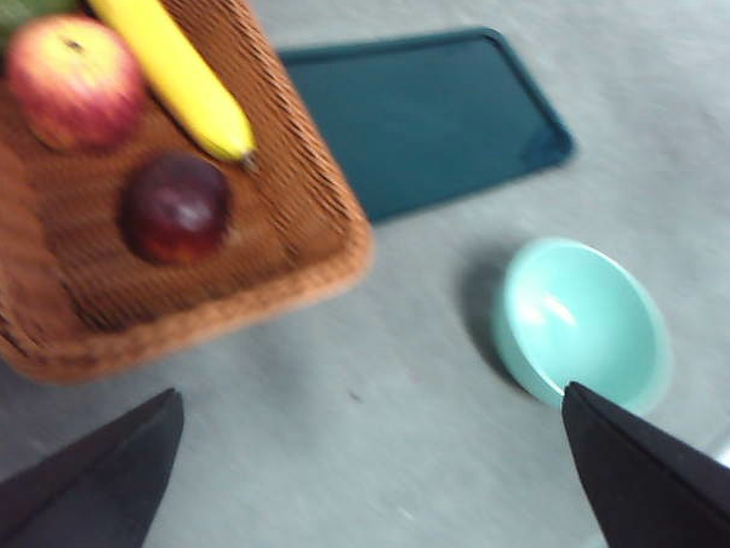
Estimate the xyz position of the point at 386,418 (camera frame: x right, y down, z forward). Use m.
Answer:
(0.013, 0.092, 0.349)

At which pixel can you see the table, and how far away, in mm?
[343,463], 330 mm

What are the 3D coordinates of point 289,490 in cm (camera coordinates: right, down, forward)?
(-4.3, 12.2, 31.4)

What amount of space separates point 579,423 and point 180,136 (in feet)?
1.100

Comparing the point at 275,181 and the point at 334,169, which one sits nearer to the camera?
the point at 334,169

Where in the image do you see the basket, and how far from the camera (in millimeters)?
(330,226), 338 millimeters

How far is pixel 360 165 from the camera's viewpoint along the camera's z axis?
0.425 metres

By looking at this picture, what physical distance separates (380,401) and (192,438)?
114 millimetres

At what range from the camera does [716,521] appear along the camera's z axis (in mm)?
73

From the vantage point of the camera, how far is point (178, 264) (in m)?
0.314

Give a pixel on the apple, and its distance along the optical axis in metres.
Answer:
(73,79), 0.295 metres

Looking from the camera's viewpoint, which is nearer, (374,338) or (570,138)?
(374,338)

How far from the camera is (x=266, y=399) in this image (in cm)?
33.1

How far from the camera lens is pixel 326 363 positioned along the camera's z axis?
35.2 cm

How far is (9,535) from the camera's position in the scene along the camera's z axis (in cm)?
7.3

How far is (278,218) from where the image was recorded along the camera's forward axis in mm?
366

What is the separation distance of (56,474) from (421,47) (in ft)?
1.622

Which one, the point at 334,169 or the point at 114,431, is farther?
the point at 334,169

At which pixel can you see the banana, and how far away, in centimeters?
(172, 64), 34.9 centimeters

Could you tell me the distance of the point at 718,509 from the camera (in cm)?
7.3

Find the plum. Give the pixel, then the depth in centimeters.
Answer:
[177, 205], 29.1 centimeters

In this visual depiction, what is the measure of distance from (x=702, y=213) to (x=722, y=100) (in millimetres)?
202
